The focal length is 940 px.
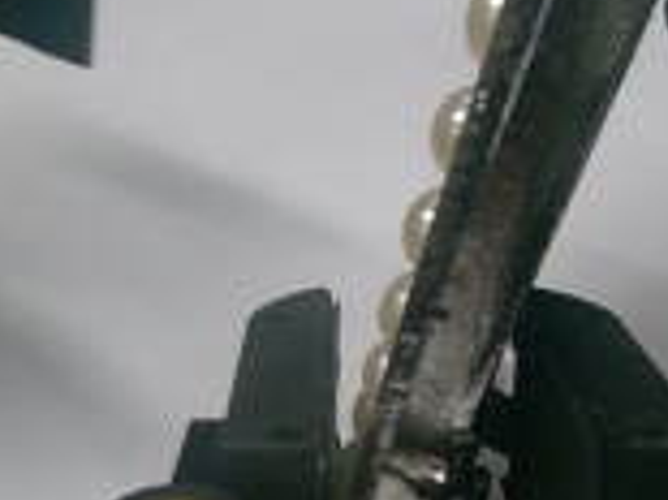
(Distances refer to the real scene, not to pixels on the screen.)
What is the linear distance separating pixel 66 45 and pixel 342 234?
0.086m

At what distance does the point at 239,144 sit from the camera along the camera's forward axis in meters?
0.303

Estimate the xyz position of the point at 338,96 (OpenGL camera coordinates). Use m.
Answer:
(0.002, 0.050, -0.311)

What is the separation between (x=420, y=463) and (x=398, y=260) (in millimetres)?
157

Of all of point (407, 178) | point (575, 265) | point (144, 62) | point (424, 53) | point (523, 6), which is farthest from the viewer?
point (144, 62)

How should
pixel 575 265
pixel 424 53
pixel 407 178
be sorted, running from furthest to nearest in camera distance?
pixel 424 53 > pixel 407 178 > pixel 575 265

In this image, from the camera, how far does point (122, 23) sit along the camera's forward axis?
39.1 cm

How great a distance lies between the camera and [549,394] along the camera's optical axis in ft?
0.280

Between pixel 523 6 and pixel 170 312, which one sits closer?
pixel 523 6

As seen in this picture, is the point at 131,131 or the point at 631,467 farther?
the point at 131,131

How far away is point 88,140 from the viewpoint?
12.85 inches

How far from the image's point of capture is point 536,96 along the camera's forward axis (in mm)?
72

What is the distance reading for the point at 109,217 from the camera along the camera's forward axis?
0.288 metres

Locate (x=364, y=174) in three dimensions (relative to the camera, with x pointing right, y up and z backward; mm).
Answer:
(9, 22, -276)

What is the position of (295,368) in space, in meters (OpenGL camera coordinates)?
(-0.004, -0.011, -0.087)

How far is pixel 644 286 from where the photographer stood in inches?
8.59

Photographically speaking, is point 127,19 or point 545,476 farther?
point 127,19

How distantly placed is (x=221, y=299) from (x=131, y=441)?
0.048 m

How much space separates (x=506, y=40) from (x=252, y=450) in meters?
0.037

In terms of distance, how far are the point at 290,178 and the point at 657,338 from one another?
0.121 m

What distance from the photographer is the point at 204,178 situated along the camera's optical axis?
0.293m

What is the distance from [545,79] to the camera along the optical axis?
0.071 m

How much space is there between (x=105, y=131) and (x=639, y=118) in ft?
0.580
